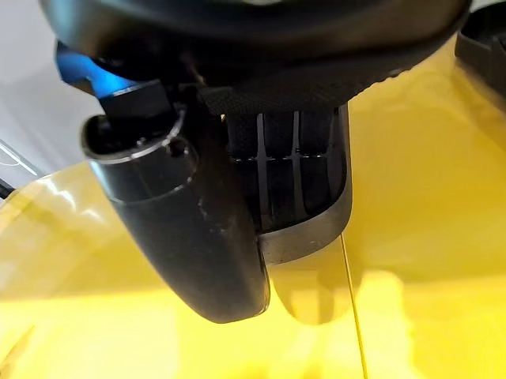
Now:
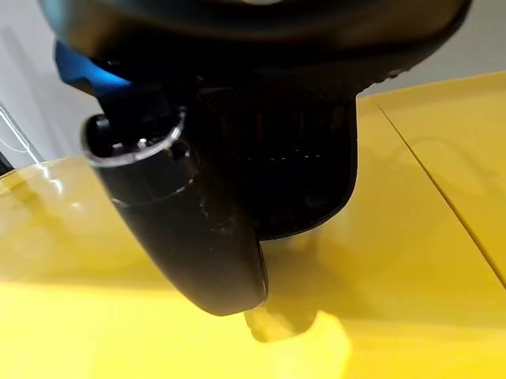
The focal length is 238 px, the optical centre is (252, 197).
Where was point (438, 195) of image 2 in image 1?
hidden
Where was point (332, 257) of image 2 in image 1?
hidden
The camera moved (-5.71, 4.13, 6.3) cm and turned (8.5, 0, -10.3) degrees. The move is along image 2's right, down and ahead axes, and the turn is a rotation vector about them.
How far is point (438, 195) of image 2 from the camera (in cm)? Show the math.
Same point in image 1: hidden, so can't triangulate
Depth ≈ 14.8 cm
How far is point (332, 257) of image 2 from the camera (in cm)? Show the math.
Same point in image 1: hidden, so can't triangulate
Depth ≈ 12.8 cm
